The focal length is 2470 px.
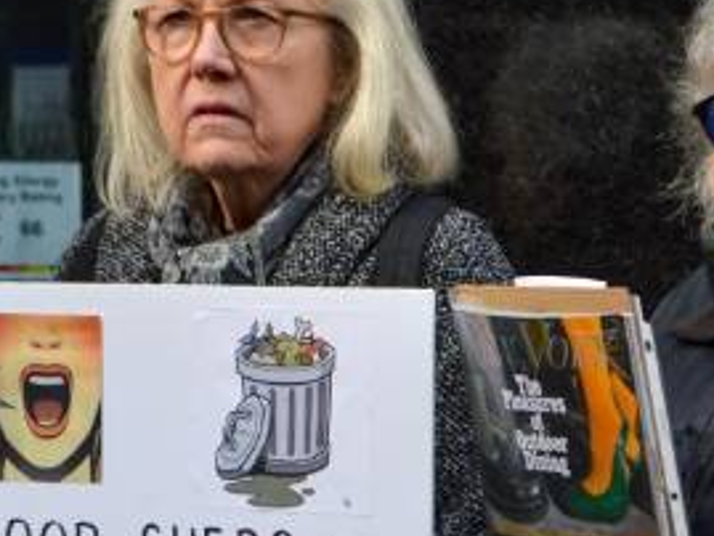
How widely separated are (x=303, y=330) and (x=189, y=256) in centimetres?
37

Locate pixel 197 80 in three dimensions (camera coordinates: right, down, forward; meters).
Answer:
(-0.18, -0.21, 2.79)

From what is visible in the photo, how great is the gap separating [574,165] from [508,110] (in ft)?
0.48

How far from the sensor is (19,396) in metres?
2.62

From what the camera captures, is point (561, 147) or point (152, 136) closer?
point (152, 136)

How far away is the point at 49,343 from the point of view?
260 centimetres

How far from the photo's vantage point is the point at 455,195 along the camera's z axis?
414cm

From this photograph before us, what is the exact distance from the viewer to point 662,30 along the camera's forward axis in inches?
165

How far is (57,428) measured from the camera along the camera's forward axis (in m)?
2.62

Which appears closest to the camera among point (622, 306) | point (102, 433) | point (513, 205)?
point (622, 306)

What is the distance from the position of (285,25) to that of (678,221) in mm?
1489

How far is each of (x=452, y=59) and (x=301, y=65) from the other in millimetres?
1349

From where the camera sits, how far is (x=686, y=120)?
3.29 meters

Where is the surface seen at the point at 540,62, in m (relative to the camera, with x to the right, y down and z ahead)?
(0.31, -0.35, 4.16)

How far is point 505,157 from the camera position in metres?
4.14

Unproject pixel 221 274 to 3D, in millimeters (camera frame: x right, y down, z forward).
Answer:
(-152, 8, 2774)

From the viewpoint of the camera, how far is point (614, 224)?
4148 millimetres

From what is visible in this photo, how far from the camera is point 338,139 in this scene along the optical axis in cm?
283

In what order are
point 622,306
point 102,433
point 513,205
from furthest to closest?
point 513,205 → point 102,433 → point 622,306

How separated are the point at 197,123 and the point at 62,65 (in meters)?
2.52

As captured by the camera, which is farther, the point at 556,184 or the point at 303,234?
the point at 556,184

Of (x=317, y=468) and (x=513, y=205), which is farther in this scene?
(x=513, y=205)

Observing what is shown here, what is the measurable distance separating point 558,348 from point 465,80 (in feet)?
6.46
